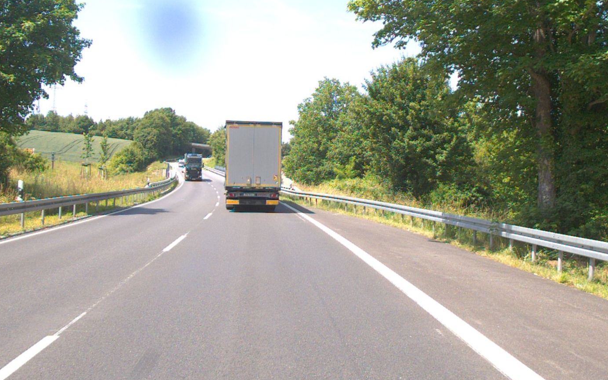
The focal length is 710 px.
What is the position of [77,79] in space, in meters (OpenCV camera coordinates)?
(-10.27, -4.80, 32.10)

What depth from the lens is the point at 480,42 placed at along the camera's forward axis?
17.0m

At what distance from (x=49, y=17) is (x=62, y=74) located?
7.65 feet

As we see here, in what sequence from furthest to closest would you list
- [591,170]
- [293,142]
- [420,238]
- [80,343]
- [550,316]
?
[293,142]
[420,238]
[591,170]
[550,316]
[80,343]

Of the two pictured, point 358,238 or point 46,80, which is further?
point 46,80

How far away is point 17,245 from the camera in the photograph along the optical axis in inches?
568

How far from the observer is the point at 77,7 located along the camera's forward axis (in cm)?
2952

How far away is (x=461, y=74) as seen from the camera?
18481 mm

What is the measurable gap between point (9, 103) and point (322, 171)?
49.3 metres

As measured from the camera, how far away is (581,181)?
55.6 feet

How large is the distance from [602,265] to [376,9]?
9.19 meters

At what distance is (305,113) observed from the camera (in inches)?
3056

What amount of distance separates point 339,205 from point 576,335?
28.9 metres

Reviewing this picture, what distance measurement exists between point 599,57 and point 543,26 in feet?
10.4

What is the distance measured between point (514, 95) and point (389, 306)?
10.1m

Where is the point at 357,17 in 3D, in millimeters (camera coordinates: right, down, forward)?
(1557, -4744, 20365)

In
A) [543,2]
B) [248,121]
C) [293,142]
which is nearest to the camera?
[543,2]

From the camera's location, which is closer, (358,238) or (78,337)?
(78,337)

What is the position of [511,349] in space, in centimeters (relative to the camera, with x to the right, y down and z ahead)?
(185, 135, 635)

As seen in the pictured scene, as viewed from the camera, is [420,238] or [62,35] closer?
[420,238]

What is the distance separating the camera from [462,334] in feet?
22.6

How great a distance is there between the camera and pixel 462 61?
18179mm

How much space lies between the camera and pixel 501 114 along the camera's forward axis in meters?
18.4
